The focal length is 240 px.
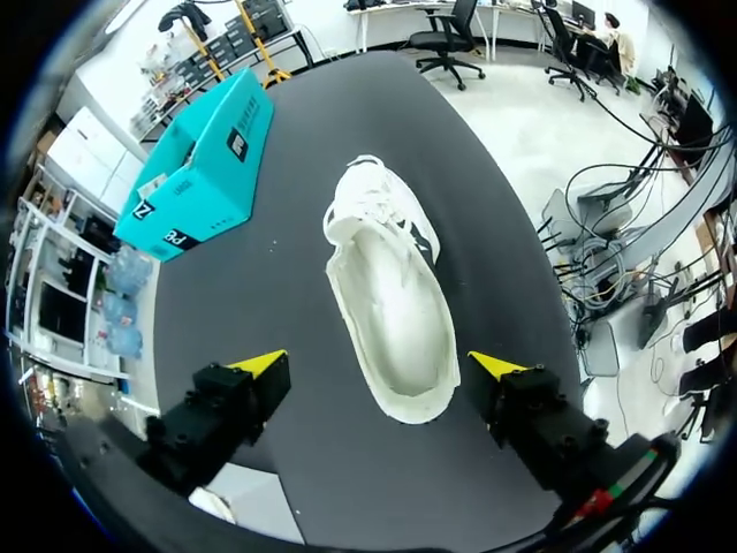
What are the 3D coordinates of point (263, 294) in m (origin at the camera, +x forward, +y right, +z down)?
(0.310, -0.153, 0.032)

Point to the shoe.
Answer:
[392,289]

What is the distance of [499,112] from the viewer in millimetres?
1372

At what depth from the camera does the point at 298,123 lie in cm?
44.6

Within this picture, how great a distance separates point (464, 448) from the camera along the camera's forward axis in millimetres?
197

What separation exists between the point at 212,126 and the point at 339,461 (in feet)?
1.632

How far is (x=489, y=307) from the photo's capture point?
24.6 cm

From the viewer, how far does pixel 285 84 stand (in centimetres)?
58.0

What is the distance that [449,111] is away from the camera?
14.69 inches

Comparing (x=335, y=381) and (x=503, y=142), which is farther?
(x=503, y=142)

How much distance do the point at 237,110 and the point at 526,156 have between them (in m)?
1.563

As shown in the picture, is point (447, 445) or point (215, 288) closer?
point (447, 445)

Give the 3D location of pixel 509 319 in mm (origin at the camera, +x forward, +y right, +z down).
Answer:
(236, 150, 54)

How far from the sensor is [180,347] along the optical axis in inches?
12.34

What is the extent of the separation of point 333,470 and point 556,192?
3.592ft

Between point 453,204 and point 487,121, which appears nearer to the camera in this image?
point 453,204

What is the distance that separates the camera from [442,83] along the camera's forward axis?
63.29 inches

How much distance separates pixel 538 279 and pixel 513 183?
1.195 m
